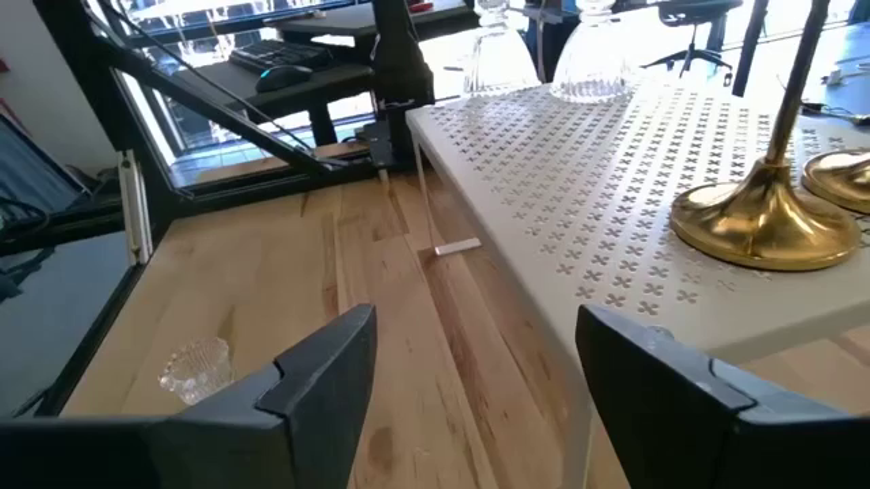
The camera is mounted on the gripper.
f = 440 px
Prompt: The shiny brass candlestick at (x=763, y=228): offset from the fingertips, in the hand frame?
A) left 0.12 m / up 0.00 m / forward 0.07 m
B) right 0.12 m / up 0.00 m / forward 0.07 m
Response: B

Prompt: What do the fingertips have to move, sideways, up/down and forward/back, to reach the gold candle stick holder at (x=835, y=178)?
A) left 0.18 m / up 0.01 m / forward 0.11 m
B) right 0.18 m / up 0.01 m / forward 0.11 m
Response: B

